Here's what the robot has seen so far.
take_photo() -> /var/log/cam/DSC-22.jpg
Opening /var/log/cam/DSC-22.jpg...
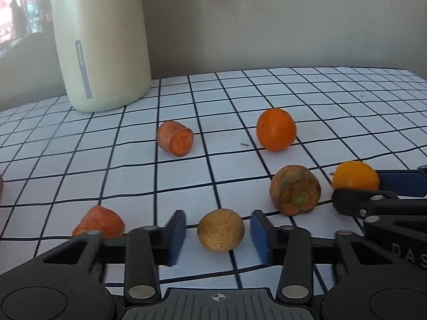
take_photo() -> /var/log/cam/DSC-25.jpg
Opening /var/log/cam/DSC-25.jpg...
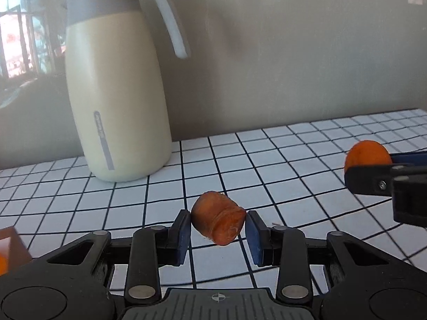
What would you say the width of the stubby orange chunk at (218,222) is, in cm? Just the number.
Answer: 3.2
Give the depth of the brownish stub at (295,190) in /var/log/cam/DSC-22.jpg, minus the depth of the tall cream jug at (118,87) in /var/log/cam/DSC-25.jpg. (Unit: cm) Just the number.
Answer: -11.9
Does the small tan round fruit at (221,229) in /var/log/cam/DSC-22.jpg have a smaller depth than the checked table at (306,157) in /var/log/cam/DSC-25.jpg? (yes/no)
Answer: yes
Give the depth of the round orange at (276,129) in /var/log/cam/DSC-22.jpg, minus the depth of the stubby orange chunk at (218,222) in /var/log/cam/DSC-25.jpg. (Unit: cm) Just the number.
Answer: 8.8
